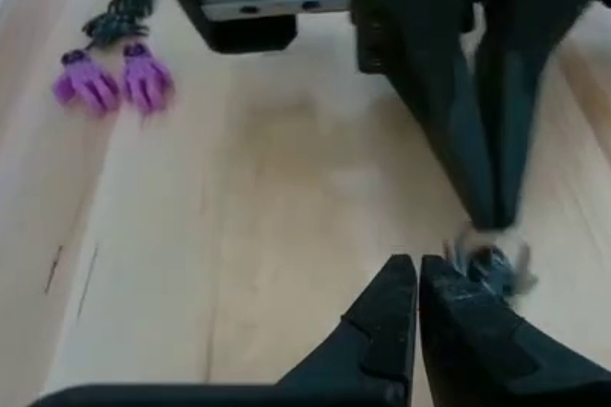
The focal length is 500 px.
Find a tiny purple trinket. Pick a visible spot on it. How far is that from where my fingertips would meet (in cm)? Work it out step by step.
Where the fingertips would meet: at (423, 285), depth ≈ 10.9 cm
Tiny purple trinket: at (148, 81), depth ≈ 19.1 cm
Forward = object depth − fingertip depth = 19.1 − 10.9 = 8.2 cm
Right of the fingertips ≈ -9.8 cm
Down from the fingertips ≈ -6.5 cm
Straight-line distance = √(forward² + right² + down²) = √(8.2² + (-9.8)² + (-6.5)²) = 14.3 cm
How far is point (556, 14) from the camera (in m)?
0.143
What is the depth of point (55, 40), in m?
0.226
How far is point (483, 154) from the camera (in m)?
0.147
